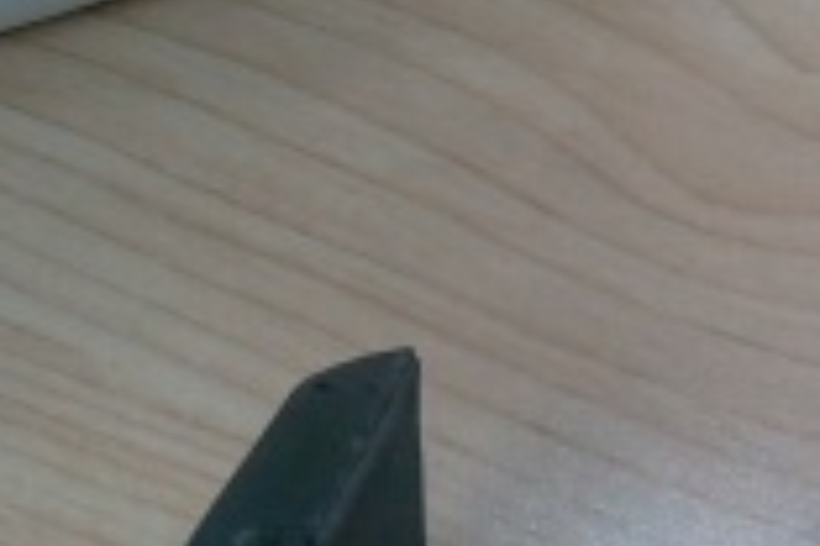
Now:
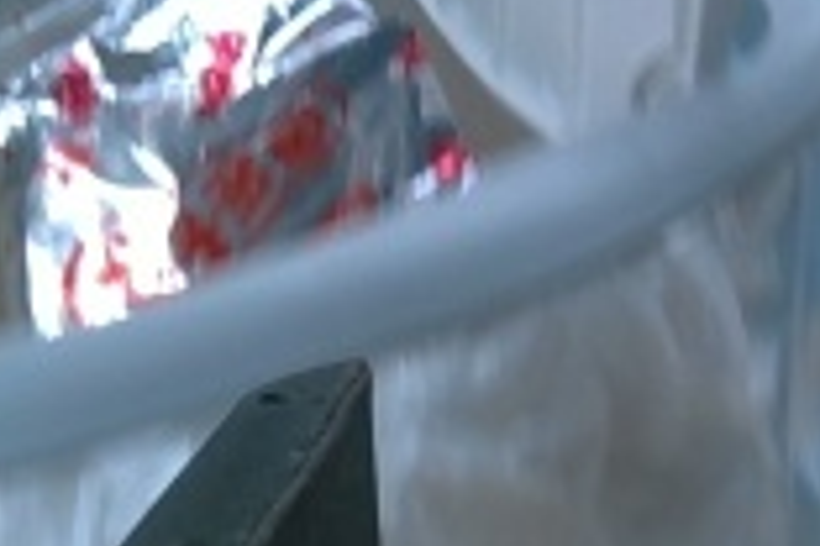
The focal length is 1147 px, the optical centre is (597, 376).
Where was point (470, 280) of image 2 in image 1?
out of view
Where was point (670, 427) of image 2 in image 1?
out of view
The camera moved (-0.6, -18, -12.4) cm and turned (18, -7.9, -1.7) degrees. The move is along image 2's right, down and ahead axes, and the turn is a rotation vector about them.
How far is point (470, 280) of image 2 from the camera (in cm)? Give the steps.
In image 1: out of view, so can't triangulate
Estimated depth ≈ 13.1 cm
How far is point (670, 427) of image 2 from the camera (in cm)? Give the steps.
In image 1: out of view, so can't triangulate
Estimated depth ≈ 15.2 cm
